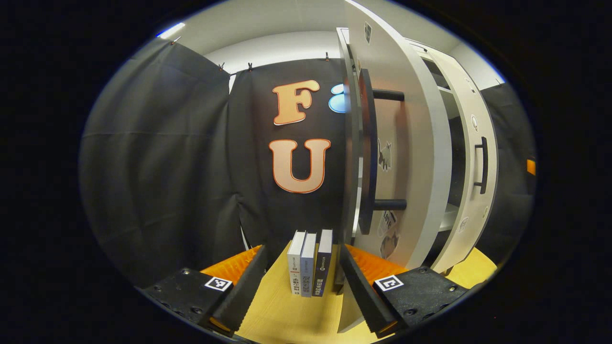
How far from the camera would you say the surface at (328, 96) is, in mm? 686 mm
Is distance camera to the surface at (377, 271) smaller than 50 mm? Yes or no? no
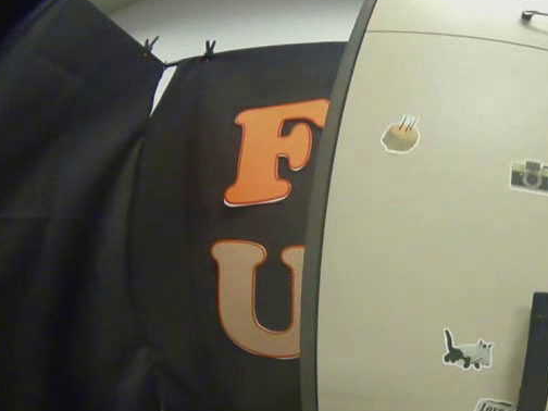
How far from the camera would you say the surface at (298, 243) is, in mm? 793 mm
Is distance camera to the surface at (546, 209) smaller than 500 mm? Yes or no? yes
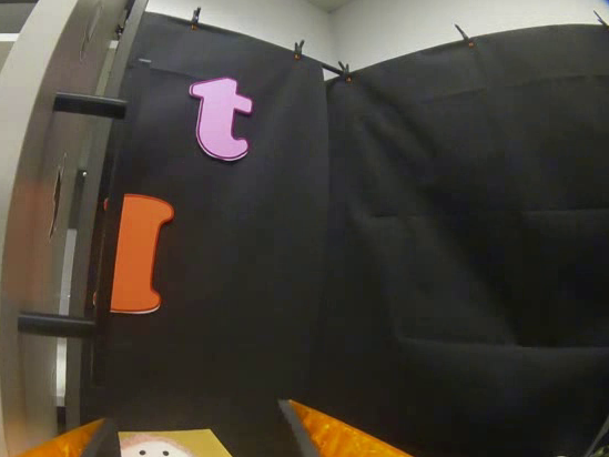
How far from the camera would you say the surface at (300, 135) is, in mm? 1157 mm
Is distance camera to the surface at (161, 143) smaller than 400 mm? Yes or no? no
